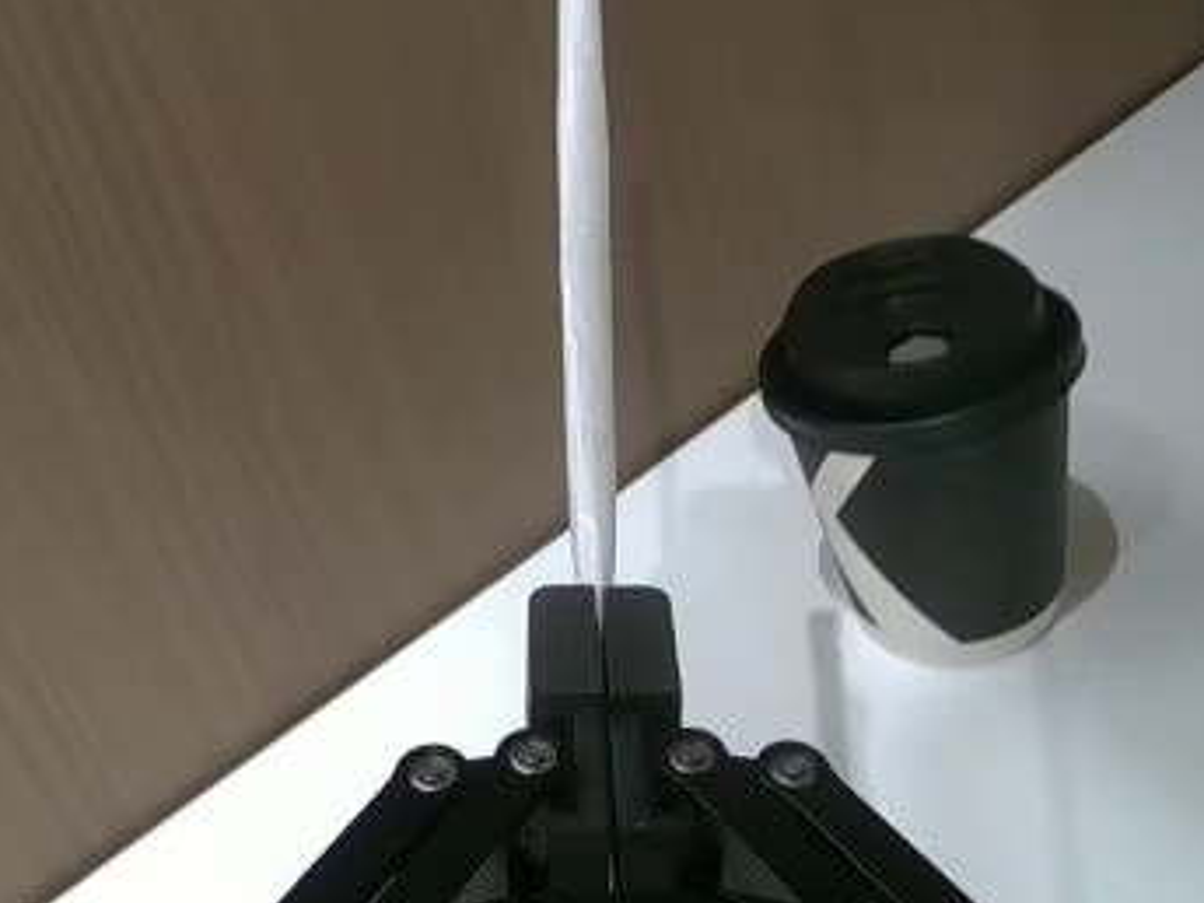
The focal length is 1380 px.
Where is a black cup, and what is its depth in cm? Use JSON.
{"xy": [918, 365], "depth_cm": 35.8}
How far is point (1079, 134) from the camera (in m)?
0.70
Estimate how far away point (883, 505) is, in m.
0.38
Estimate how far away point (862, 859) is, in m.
0.14
